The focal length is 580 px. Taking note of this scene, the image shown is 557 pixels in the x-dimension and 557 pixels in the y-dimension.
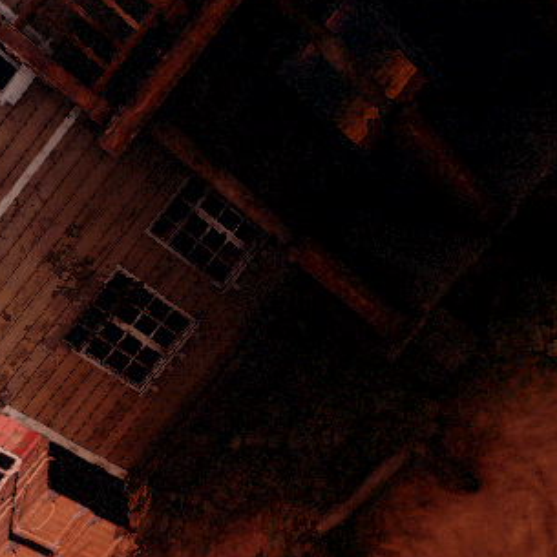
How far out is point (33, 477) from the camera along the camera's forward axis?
1034cm

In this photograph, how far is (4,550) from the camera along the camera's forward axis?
377 inches

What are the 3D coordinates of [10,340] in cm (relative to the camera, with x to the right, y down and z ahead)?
(-376, 87, 790)

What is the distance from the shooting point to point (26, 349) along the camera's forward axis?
802 cm

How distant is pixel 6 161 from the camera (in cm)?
730

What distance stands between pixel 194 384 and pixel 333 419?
7.48 ft

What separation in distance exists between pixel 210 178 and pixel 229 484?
5466 mm

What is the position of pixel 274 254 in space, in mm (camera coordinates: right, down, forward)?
(-89, -361, 8940)

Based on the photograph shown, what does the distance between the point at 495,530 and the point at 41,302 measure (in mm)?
6149

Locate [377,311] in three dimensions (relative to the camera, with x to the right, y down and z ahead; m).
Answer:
(1.05, 0.36, 6.50)

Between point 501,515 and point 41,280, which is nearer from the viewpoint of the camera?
point 501,515

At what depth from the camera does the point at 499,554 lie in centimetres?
545

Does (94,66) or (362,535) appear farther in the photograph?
(94,66)

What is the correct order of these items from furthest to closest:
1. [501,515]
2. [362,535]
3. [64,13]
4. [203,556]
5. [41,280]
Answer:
[203,556] > [41,280] > [64,13] > [362,535] > [501,515]

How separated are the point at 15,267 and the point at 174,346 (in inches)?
99.6

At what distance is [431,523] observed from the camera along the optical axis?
613cm

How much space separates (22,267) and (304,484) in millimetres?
4766

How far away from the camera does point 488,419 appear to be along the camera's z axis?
641 centimetres

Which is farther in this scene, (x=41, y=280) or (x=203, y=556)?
(x=203, y=556)

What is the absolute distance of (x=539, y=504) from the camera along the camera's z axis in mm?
5483

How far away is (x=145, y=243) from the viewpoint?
820cm

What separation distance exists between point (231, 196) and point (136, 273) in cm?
316

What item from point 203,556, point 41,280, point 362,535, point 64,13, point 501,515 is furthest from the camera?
point 203,556
